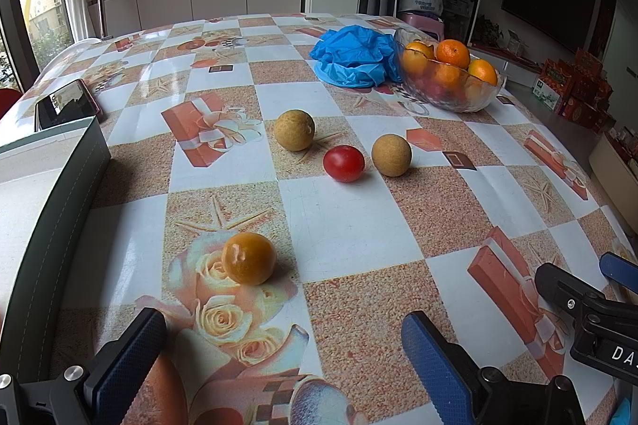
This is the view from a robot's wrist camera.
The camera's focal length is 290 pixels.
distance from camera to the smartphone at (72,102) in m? 0.231 meters
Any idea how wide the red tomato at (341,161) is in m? 0.022 meters
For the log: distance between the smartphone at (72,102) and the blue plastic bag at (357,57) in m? 0.302 meters
